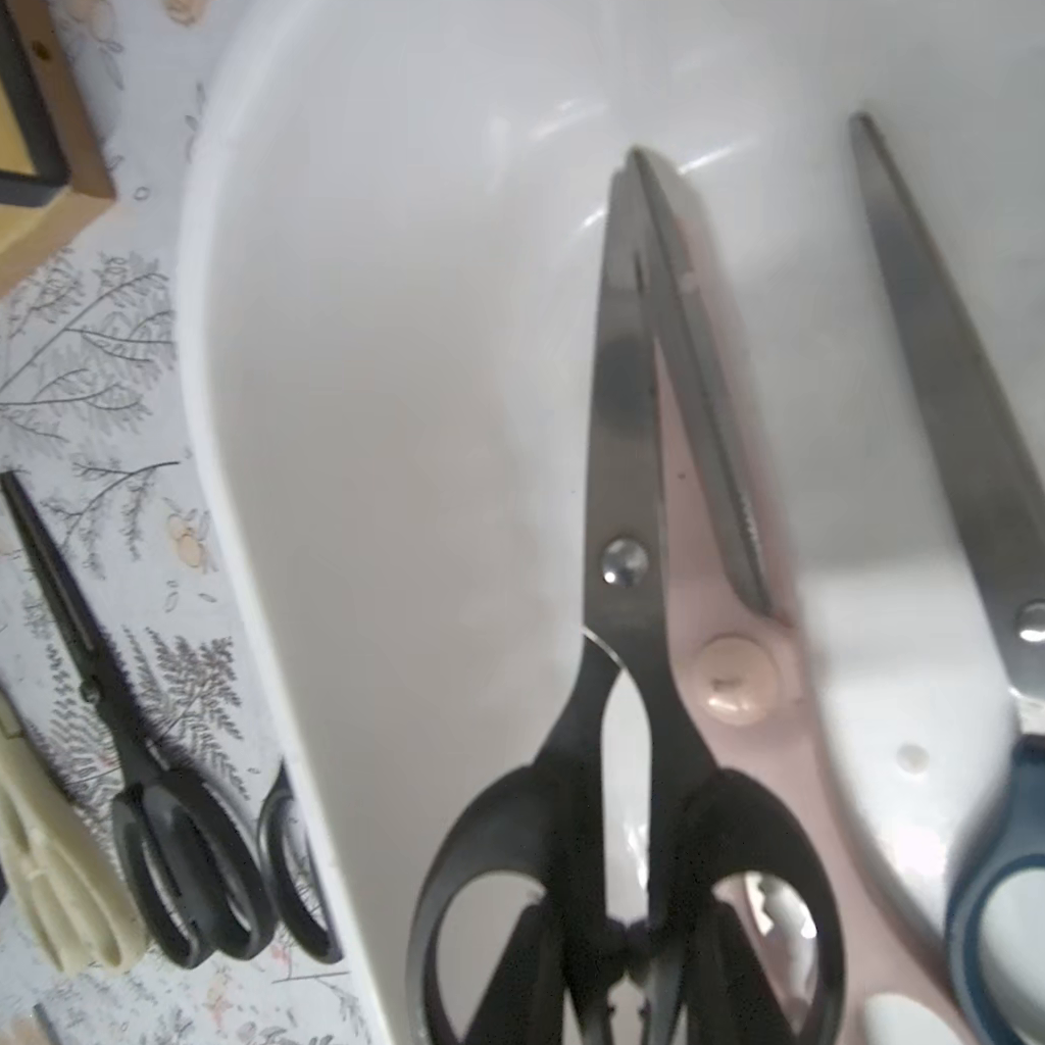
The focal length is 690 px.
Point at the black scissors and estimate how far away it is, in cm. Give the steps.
Position in the image: (190, 868)
Edge pixels: (11, 472), (229, 956)
Apparent size = √((229 - 11)² + (956 - 472)²) = 531 px
Real size ≈ 17.4 cm
Distance from the camera = focal length · real size / apparent size = 690 · 17.4 / 531 = 22.6 cm
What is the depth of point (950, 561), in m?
0.12
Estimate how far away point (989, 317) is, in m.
0.11
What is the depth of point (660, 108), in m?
0.12
